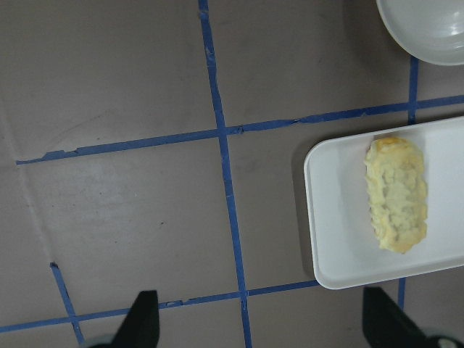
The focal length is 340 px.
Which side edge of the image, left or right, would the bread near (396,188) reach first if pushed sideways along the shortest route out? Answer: right
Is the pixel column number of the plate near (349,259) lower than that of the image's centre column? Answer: no
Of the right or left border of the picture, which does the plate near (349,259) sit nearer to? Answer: right
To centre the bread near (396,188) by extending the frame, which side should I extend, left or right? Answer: right
